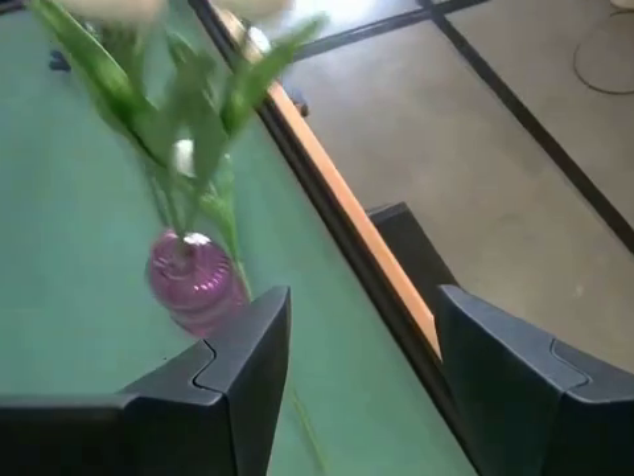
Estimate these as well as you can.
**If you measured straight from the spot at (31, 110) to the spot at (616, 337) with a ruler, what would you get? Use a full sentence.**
The spot at (31, 110) and the spot at (616, 337) sit about 5.0 ft from each other.

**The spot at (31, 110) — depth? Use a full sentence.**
Looking through the camera, the spot at (31, 110) is about 1.6 ft away.

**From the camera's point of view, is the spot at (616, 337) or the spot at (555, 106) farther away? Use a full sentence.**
Between the spot at (555, 106) and the spot at (616, 337), the more distant from the lens is the spot at (555, 106).

